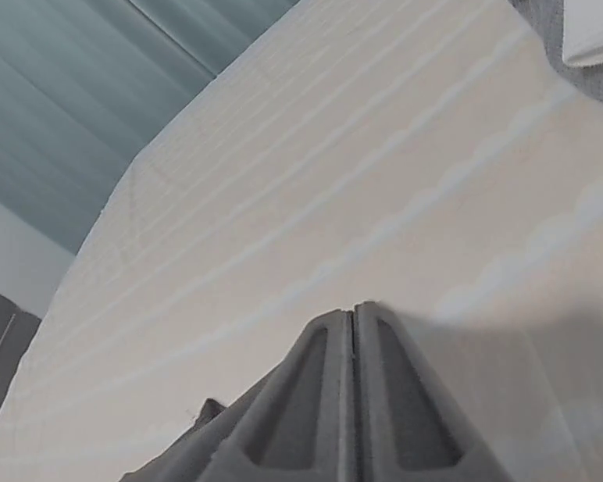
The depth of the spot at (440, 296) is 21.2cm.
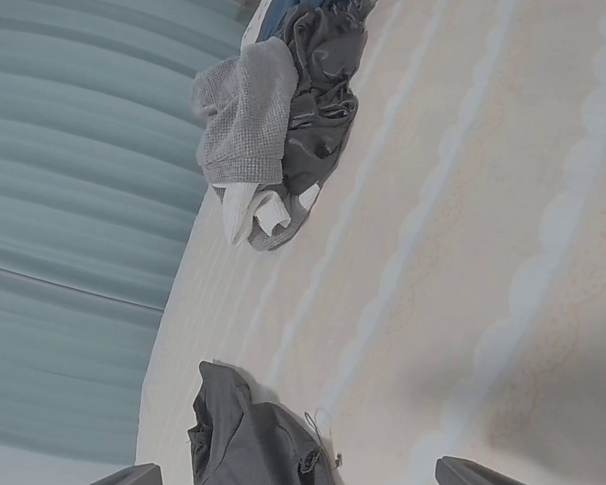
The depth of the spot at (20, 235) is 119.6cm.
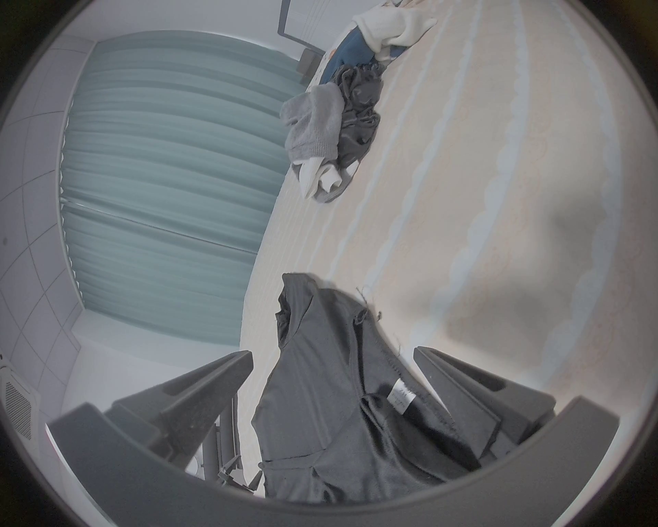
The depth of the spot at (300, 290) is 32.0cm.
